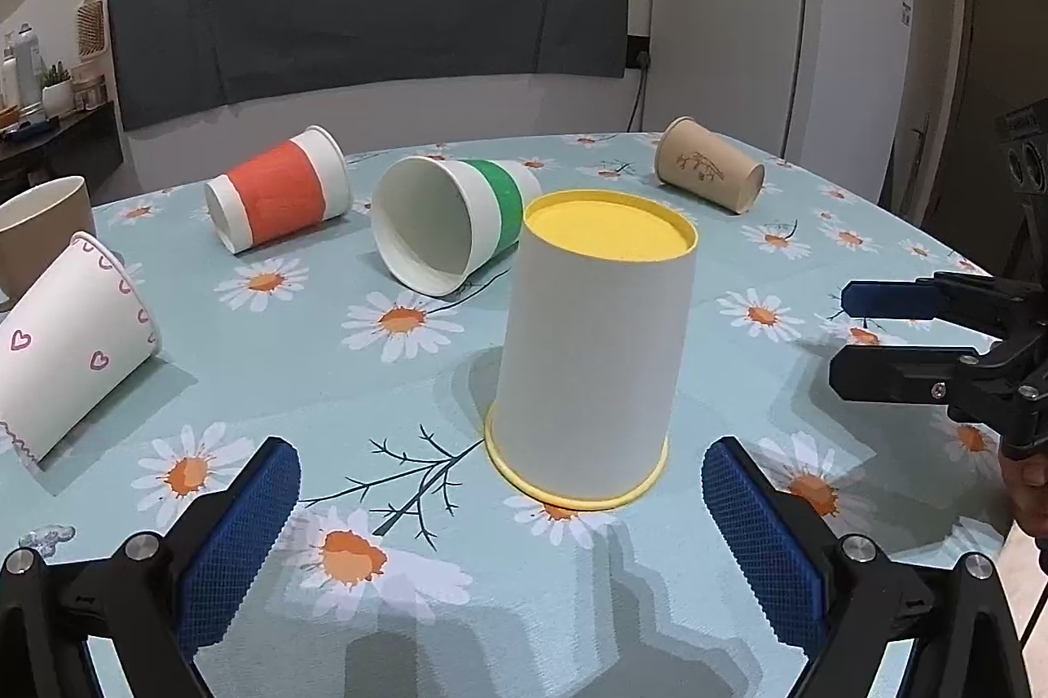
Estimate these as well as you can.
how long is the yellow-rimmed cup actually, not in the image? About 11.0 centimetres, I think.
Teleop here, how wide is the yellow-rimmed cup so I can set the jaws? Maybe 5.6 centimetres.
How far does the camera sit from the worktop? Somewhere near 12.5 centimetres.
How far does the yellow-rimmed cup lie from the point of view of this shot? 13.5 centimetres or so.
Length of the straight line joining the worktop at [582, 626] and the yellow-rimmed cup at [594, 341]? Roughly 8.6 centimetres.
